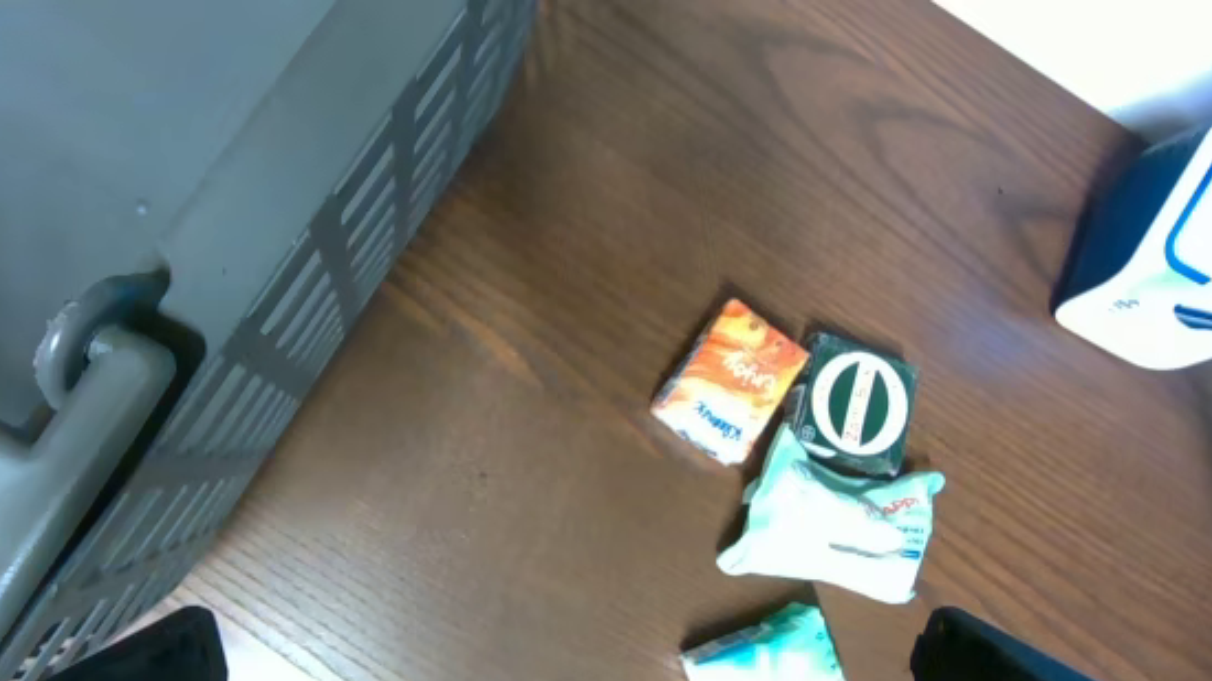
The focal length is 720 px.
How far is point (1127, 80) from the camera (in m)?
0.444
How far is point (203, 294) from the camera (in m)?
0.105
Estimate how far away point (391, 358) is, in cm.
37.3
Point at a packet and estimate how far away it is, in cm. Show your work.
Location: (838, 527)
Edges: (746, 496), (925, 551)
Size in pixels = sqrt((925 - 746)**2 + (551 - 496)**2) = 187 px
Actual size ~ 9.8 cm
Depth = focal length * actual size / size in pixels = 720 * 9.8 / 187 = 37.7 cm
